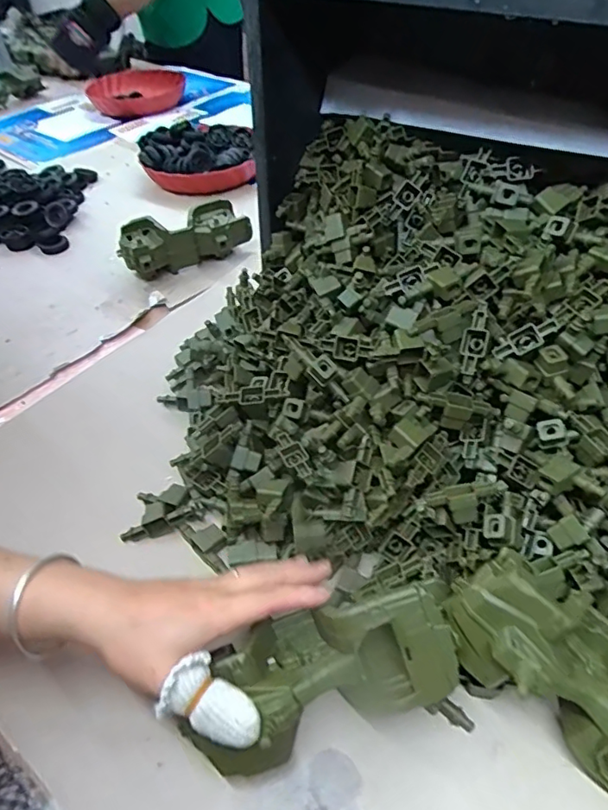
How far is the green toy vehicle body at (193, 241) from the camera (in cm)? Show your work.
Endpoints: (120, 256), (248, 217)
Real size ≈ 19.8 cm
Size in pixels = sqrt((248 - 120)^2 + (256 - 217)^2) = 134 px
Focal length ≈ 540 px
Depth = focal length * real size / size in pixels = 540 * 19.8 / 134 = 79.8 cm
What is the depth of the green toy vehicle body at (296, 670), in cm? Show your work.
Endpoints: (181, 730), (448, 624)
Real size ≈ 18.5 cm
Size in pixels = sqrt((448 - 181)^2 + (730 - 624)^2) = 287 px
Depth = focal length * real size / size in pixels = 540 * 18.5 / 287 = 34.8 cm
